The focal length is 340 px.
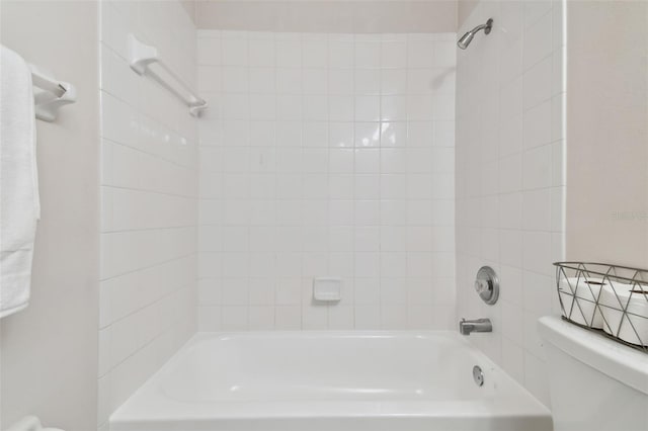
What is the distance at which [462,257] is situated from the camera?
5.59ft

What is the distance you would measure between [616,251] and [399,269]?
105 cm

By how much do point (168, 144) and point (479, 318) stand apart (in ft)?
5.03

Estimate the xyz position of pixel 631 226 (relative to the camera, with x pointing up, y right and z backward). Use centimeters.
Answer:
(-2, 69, -76)

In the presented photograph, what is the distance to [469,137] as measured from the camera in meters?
1.61

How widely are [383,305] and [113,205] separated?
1312 millimetres

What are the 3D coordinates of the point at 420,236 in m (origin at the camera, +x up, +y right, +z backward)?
(-0.11, 0.51, -1.78)

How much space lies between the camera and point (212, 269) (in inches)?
69.5

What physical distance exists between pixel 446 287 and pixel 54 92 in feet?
5.70

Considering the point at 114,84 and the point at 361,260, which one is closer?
the point at 114,84

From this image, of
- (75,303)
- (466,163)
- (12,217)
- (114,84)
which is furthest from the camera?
(466,163)

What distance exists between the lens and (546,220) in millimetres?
1045

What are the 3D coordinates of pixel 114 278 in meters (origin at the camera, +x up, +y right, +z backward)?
(-0.19, -0.63, -1.02)

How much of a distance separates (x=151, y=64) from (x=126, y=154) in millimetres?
373

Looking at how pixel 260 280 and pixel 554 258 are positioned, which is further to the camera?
pixel 260 280

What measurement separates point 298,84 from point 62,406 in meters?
1.57

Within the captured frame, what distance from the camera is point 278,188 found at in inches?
69.7

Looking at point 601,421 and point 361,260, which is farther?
point 361,260

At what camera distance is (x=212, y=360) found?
64.7 inches

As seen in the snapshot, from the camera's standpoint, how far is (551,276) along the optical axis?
1.02 m

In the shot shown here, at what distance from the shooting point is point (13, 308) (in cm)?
55

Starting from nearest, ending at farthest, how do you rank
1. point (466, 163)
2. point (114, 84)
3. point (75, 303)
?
point (75, 303) → point (114, 84) → point (466, 163)

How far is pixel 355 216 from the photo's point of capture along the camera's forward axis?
1.78 metres
